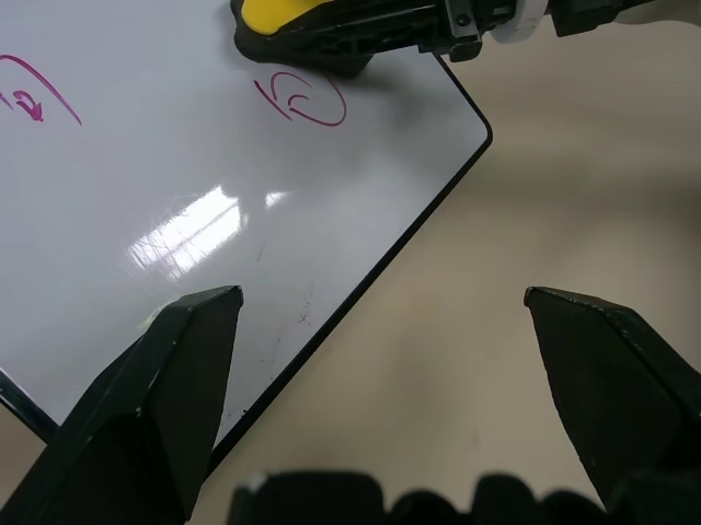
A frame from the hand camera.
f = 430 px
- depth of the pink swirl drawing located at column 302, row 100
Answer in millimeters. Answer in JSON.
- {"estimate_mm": 206}
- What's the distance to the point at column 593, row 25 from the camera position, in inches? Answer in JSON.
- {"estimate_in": 7.5}
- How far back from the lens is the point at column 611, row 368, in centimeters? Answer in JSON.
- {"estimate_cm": 7.3}
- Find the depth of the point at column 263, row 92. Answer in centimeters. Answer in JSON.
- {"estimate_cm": 19.5}
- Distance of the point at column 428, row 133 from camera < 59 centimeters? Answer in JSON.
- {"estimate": true}
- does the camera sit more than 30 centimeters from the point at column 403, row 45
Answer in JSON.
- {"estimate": false}
